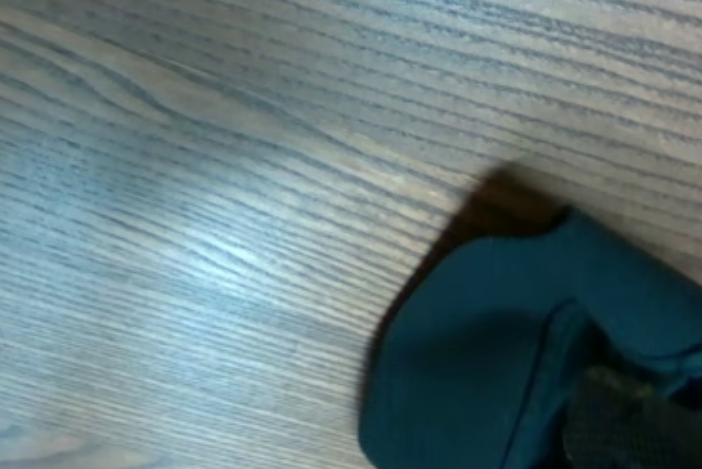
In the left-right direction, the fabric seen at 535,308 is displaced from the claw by 9 cm to the right.
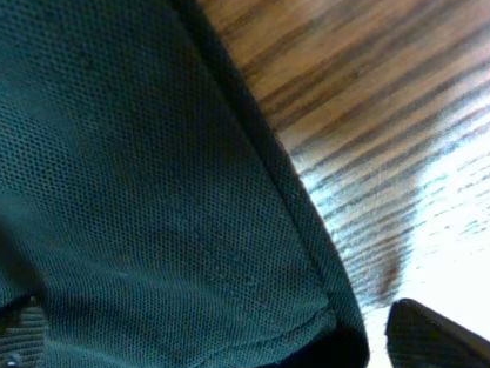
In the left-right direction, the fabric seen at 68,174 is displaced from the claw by 3 cm to the left.
